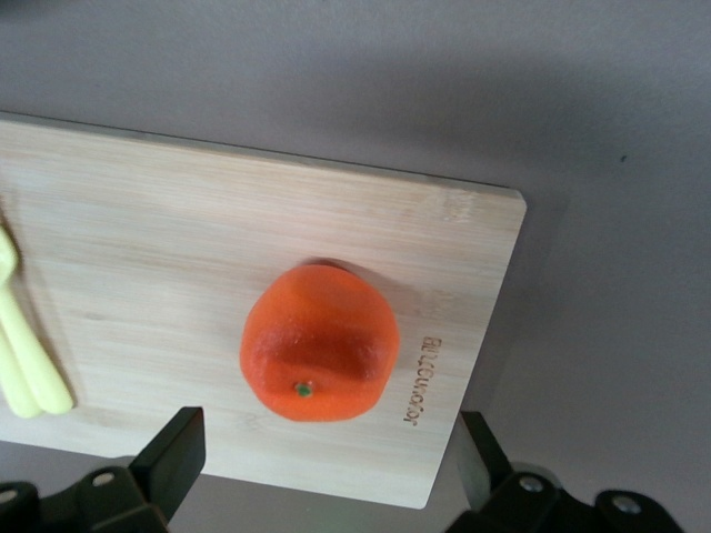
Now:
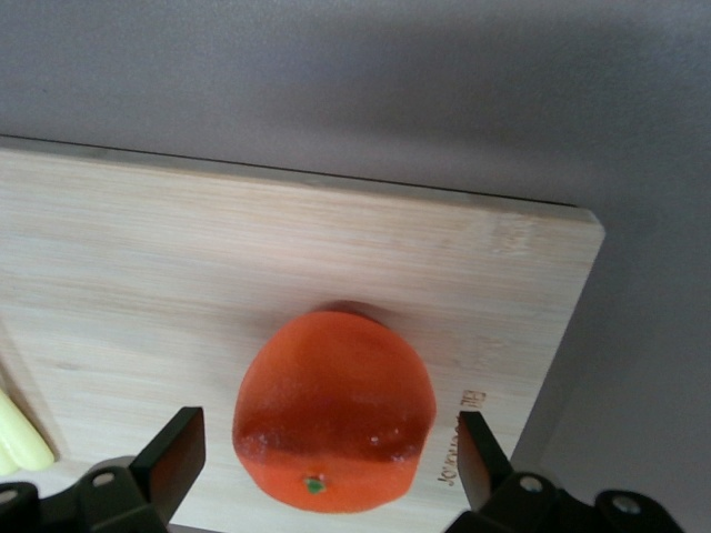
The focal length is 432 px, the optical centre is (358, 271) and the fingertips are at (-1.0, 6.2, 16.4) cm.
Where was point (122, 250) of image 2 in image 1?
[151, 214]
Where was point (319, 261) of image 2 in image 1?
[310, 225]
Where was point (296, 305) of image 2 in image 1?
[290, 262]
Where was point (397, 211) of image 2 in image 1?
[371, 186]
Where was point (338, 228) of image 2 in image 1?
[326, 198]
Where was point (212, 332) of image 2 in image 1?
[221, 285]
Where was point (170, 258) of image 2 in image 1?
[190, 221]
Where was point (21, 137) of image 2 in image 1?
[74, 121]
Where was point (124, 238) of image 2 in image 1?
[154, 204]
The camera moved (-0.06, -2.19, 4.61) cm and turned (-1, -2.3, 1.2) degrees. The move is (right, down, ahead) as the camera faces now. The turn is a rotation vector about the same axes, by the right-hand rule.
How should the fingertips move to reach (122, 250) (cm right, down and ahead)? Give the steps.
In image 1: (151, 214)
Lens distortion: small
With the camera's turn undone = (151, 214) rotated by (1, 2.3, -1.2) degrees = (170, 212)
Parallax in x = 170 − 122 = 48 px
Pixels from centre = 170 − 358 = -188 px
Depth = (focal length × move right − pixels from centre × move ahead) ÷ parallax = (432 × (-0.06) − (-188) × 4.61) ÷ 48 = (-25.92 − (-866.68)) ÷ 48 = 840.76 ÷ 48 = 17.5 cm
Right of the camera = (x − centre x) × depth ÷ focal length = (122 − 358) × 17.5 ÷ 432 = -9.6 cm
Down from the camera = (y − centre y) × depth ÷ focal length = (250 − 271) × 17.5 ÷ 432 = -0.9 cm
Offset = (right, down, depth) − fingertips = (-9.6, -0.9, 17.5) − (-1.0, 6.2, 16.4) = (-8.6, -7.1, 1.1) cm
Between the fingers? no
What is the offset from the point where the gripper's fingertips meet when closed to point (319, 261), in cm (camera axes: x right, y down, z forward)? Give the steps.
In image 1: (310, 225)
Lens distortion: small
With the camera's turn undone = (310, 225) rotated by (1, 2.3, -1.2) degrees = (326, 218)
Parallax in y = 218 − 261 = -43 px
Pixels from centre = 218 − 271 = -53 px
Depth = (focal length × move down − pixels from centre × move ahead) ÷ parallax = (432 × (-2.19) − (-53) × 4.61) ÷ (-43) = (-946.08 − (-244.33)) ÷ (-43) = -701.75 ÷ (-43) = 16.3 cm
Right of the camera = (x − centre x) × depth ÷ focal length = (319 − 358) × 16.3 ÷ 432 = -1.5 cm
Down from the camera = (y − centre y) × depth ÷ focal length = (261 − 271) × 16.3 ÷ 432 = -0.4 cm
Offset = (right, down, depth) − fingertips = (-1.5, -0.4, 16.3) − (-1.0, 6.2, 16.4) = (-0.5, -6.6, -0.1) cm
Between the fingers? no
